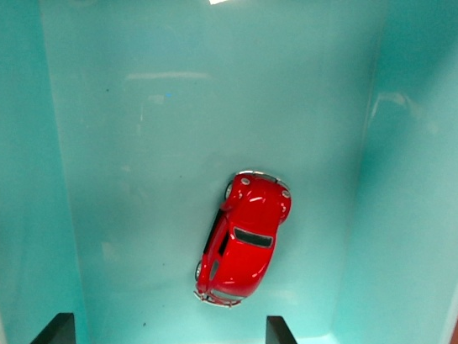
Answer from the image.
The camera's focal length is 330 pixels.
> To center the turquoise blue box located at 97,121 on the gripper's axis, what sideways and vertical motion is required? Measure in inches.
left by 2.2, up by 4.3
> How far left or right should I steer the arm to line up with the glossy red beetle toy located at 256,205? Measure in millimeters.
right by 55
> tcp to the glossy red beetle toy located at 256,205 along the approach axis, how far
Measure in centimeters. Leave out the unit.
7.1
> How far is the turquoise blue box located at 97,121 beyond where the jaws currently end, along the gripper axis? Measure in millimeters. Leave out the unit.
73
